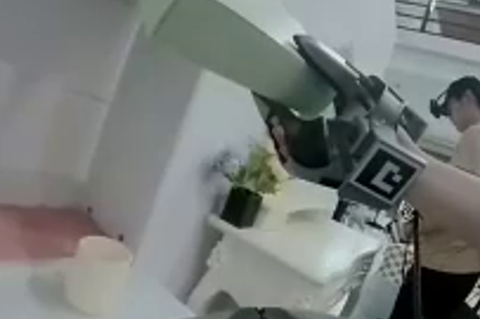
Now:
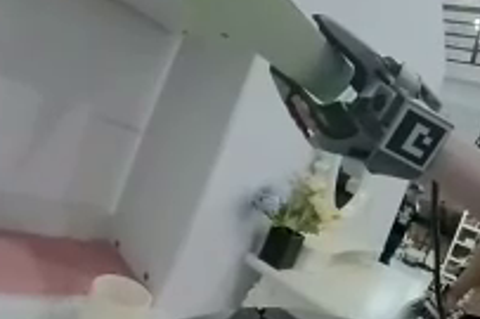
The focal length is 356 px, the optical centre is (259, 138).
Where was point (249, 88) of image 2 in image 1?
hidden
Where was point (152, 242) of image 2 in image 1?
[123, 207]
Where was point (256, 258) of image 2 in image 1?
[218, 218]
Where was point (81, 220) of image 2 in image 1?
[54, 189]
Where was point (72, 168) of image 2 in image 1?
[43, 140]
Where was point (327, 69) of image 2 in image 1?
moved
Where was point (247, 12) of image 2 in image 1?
moved
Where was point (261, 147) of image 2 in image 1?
[220, 113]
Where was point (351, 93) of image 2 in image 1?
moved
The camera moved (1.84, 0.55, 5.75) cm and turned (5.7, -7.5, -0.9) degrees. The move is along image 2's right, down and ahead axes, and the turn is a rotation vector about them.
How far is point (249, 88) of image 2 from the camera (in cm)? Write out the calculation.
Same point in image 1: hidden, so can't triangulate
Estimated depth: about 60.6 cm
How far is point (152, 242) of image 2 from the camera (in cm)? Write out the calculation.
Same point in image 1: (123, 207)
Lens distortion: too large to triangulate
Estimated depth: about 64.0 cm
